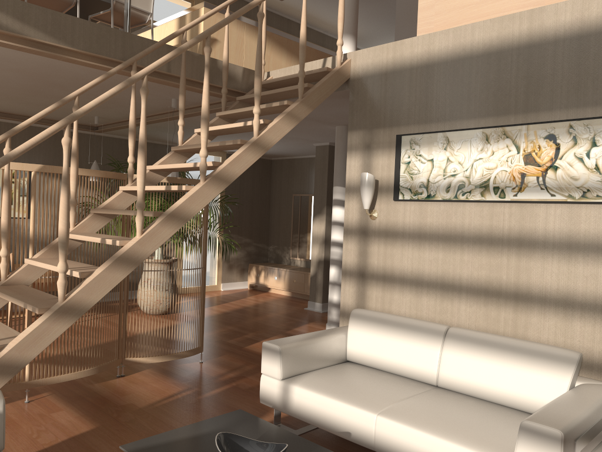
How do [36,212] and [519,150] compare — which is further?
[36,212]

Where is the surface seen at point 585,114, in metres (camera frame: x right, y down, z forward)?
(1.63, -0.64, 3.00)

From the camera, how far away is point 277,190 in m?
9.66

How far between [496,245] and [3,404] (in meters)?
2.82

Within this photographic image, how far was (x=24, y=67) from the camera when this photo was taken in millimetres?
4272

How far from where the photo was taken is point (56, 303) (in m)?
2.79

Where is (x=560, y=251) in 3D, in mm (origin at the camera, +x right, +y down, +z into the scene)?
(1534, 151, 3081)

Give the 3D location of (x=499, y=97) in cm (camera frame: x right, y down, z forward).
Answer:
(128, -83, 335)

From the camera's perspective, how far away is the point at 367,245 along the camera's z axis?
4070 mm

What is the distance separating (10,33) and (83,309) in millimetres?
1957

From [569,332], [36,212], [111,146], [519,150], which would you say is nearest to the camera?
[569,332]

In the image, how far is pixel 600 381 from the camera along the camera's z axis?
271 centimetres

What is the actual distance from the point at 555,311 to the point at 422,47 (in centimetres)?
200

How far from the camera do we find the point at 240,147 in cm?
373

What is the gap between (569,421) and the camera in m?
2.13

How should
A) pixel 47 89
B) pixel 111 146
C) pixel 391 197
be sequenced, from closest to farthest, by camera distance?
pixel 391 197
pixel 47 89
pixel 111 146

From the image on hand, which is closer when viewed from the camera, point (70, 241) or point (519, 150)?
point (519, 150)

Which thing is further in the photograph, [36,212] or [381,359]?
[36,212]

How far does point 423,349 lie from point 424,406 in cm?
50

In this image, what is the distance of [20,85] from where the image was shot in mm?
4901

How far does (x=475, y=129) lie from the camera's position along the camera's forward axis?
3439 millimetres

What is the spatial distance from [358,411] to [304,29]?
105 inches

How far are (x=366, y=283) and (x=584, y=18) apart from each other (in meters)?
2.26
